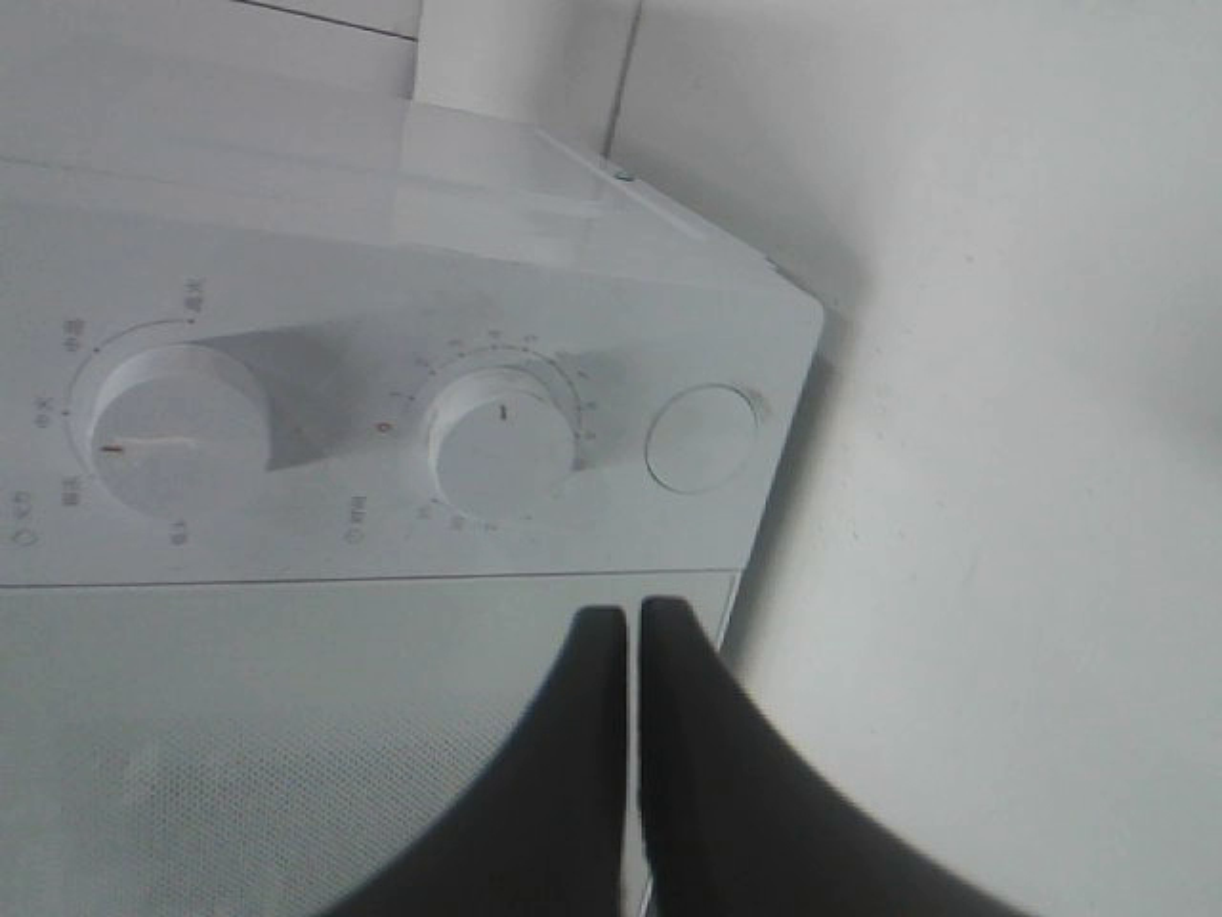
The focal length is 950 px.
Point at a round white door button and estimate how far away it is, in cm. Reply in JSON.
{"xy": [705, 436], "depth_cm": 27.6}
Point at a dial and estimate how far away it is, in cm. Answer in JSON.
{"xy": [501, 436], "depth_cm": 23.6}
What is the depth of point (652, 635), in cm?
10.6
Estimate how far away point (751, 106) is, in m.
0.36
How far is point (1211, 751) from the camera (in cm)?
17.6
